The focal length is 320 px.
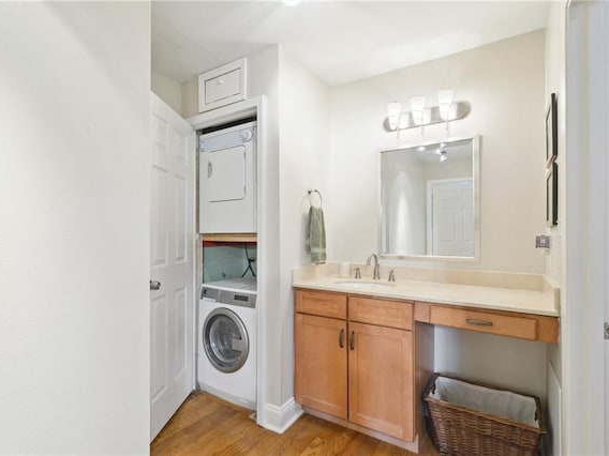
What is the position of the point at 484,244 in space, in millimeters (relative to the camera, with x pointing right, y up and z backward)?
(1201, -112, -2147)

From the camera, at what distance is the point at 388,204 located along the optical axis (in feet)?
8.28

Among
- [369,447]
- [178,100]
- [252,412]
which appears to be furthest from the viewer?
[178,100]

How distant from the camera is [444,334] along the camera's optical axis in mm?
2222

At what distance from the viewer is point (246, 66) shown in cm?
226

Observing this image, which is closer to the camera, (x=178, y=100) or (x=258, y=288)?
(x=258, y=288)

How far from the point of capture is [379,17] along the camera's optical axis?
1.86m

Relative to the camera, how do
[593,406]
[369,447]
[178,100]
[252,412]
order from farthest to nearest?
[178,100] → [252,412] → [369,447] → [593,406]

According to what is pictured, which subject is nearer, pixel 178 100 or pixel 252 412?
pixel 252 412

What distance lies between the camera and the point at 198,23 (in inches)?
74.9

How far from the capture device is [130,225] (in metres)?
1.12

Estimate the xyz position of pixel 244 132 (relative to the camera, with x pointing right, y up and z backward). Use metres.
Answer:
(-0.43, 0.70, -2.32)

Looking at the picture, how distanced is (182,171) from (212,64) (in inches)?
32.7

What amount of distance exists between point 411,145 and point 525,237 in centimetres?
98

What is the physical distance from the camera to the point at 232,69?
7.61 ft

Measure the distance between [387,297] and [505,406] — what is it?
0.99 metres

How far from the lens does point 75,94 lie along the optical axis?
0.93m

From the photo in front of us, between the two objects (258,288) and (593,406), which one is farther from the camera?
(258,288)

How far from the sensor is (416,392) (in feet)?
6.06

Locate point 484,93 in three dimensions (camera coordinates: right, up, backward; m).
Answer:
(1.20, 0.90, -2.15)

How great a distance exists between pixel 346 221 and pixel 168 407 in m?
1.85

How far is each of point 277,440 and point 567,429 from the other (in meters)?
1.49

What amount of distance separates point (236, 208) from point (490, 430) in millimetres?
2037
